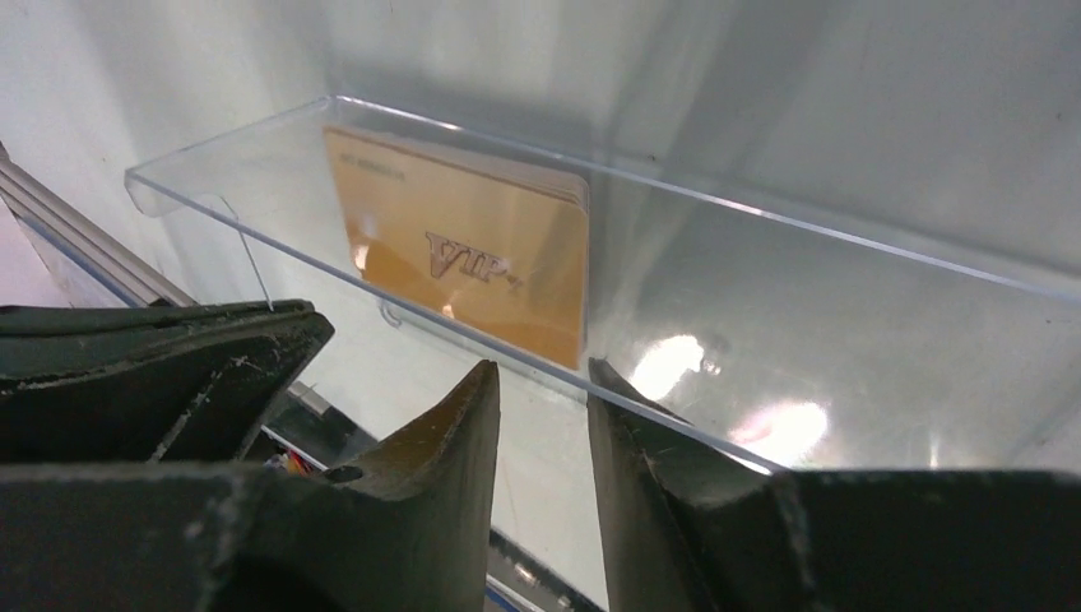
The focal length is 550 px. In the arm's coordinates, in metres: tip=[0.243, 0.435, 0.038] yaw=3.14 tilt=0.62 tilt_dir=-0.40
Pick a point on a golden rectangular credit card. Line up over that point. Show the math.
Golden rectangular credit card: at (467, 228)
Going straight down, the gripper lands at: (553, 360)
Error right in the image ≈ -0.028 m
Error up in the image ≈ 0.033 m
Image right, in the arm's axes = (cos(yaw), sin(yaw)) = (cos(3.14), sin(3.14)) = (-1.000, 0.002)
Image up, in the arm's axes = (-sin(yaw), cos(yaw)) = (-0.002, -1.000)
Move = error right · image right + error up · image up = -0.028 · (-1.000, 0.002) + 0.033 · (-0.002, -1.000) = (0.028, -0.033) m
New position = tip + move = (0.243, 0.435) + (0.028, -0.033) = (0.271, 0.402) m
Length of the move = √(0.028² + (-0.033)²) = 0.043 m
Already lined up (within 0.02 m)? 0.043 ≥ 0.02, so no
